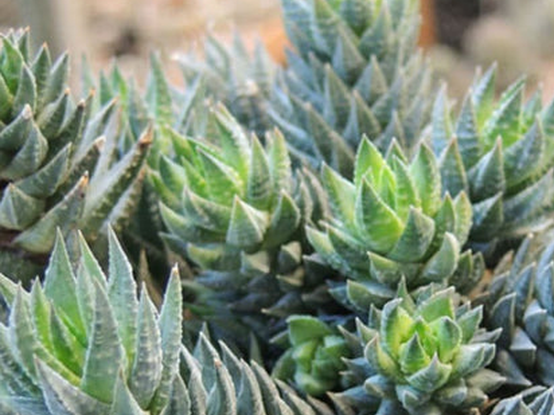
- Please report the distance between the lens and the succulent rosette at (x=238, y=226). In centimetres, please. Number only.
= 42.8
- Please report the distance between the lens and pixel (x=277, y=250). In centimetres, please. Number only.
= 44.8
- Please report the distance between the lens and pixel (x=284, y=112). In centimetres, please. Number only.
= 50.3
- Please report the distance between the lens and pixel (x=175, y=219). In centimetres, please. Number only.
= 43.6
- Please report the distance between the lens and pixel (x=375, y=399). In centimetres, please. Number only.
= 42.3
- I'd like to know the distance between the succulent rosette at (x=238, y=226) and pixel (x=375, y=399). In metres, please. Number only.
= 0.060
